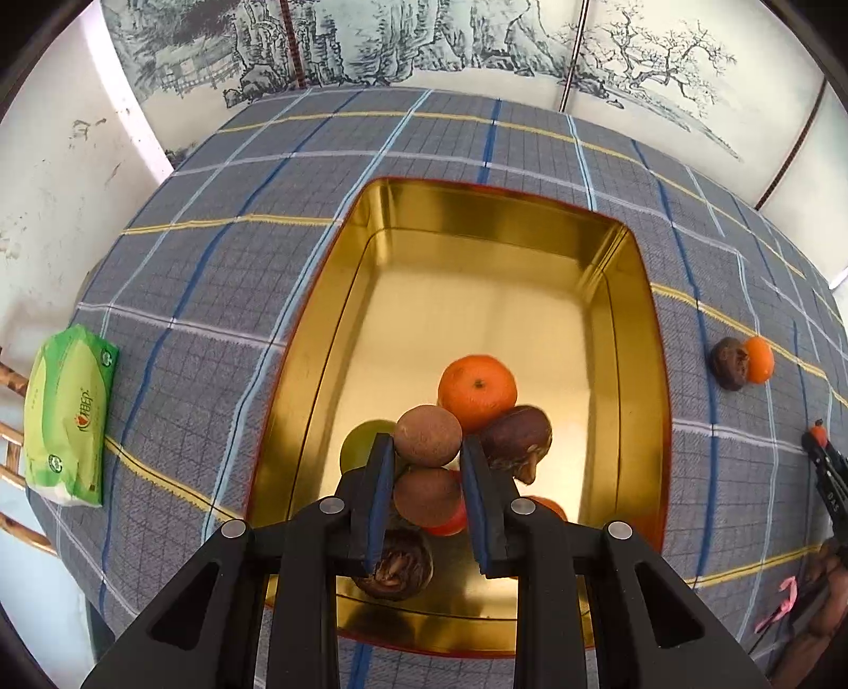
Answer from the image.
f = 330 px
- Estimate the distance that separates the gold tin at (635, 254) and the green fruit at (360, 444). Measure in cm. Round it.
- Estimated: 19cm.
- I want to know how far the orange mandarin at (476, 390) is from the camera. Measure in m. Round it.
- I'd say 0.14m.
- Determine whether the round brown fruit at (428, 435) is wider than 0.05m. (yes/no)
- No
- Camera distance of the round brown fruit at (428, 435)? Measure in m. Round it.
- It's roughly 0.11m from the lens.
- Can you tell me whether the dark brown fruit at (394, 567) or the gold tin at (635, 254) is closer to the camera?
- the dark brown fruit
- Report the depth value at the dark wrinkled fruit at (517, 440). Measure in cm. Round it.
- Estimated at 13cm.
